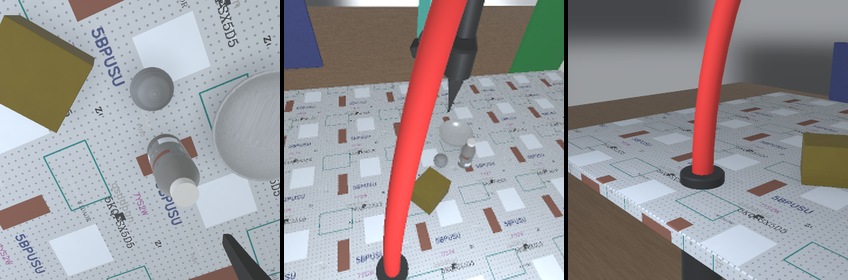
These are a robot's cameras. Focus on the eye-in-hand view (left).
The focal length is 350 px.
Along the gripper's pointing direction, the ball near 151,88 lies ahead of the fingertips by 323 millimeters.
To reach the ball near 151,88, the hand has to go right.
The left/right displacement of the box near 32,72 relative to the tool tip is 69 millimeters left.
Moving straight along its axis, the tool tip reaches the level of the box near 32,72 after 298 millimeters.
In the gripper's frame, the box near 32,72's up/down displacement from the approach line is 11 millimeters up.
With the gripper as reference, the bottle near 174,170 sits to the right.
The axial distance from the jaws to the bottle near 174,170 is 270 millimeters.
